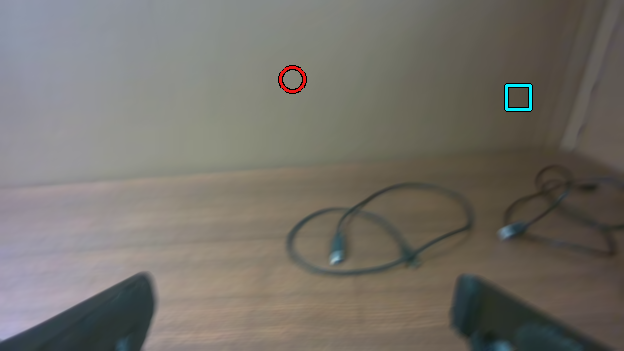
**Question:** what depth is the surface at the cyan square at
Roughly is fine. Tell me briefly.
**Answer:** Its depth is about 24 inches.

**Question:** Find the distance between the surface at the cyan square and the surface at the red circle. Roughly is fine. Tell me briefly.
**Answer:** 17 inches

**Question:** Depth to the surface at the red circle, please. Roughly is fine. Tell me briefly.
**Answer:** I'd say 23 inches.

